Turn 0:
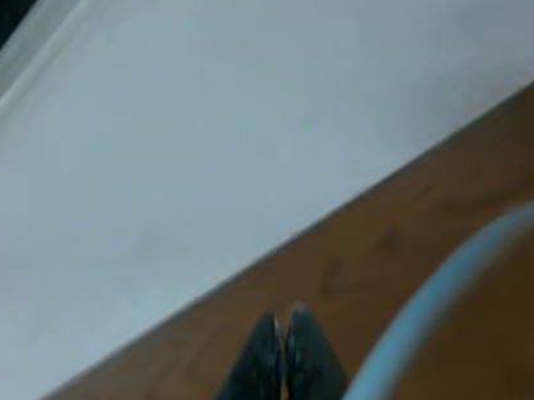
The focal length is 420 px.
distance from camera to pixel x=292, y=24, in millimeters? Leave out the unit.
348

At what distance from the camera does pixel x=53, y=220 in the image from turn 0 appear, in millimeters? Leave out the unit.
466

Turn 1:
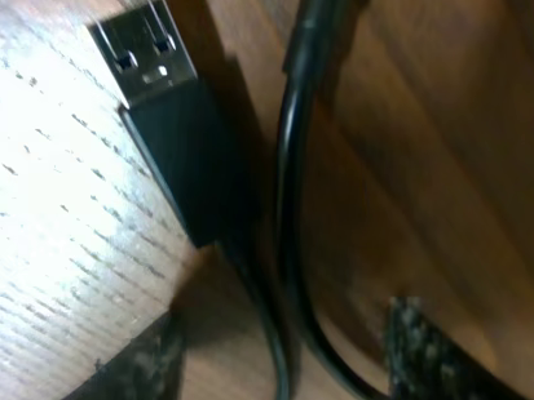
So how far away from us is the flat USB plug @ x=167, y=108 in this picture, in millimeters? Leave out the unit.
67

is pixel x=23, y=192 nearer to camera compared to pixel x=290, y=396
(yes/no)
yes

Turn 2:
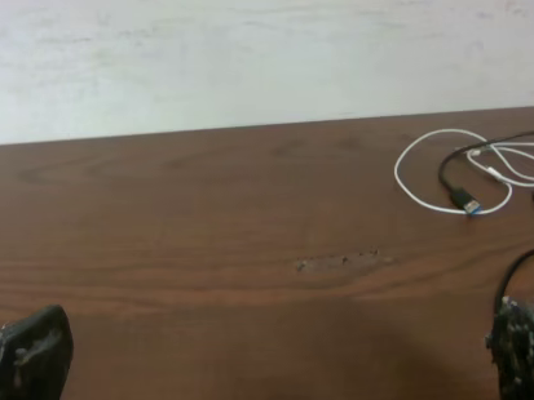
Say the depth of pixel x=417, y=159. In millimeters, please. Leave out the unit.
494

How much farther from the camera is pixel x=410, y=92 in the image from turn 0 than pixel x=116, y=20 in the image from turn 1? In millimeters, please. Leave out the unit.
361

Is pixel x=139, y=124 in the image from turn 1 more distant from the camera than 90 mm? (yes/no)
no

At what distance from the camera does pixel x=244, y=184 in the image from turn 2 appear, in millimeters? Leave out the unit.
478

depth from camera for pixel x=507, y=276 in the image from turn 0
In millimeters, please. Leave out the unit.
379

